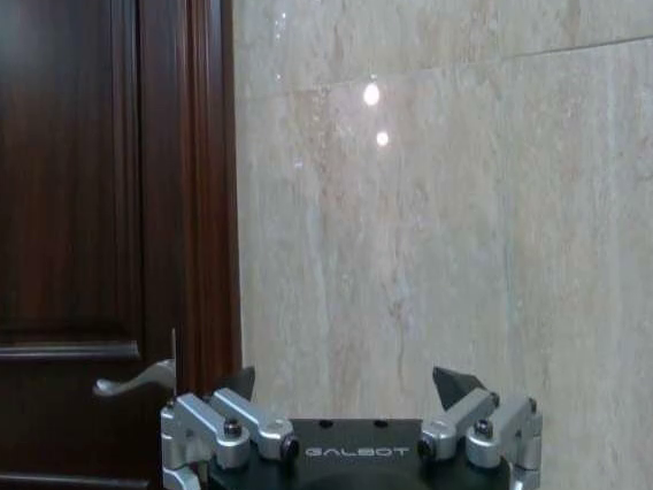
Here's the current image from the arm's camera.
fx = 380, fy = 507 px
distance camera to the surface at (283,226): 36.0 cm
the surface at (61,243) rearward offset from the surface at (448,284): 20.2 cm
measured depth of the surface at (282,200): 36.1 cm
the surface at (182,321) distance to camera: 36.9 cm
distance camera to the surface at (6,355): 54.1 cm
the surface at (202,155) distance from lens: 36.2 cm
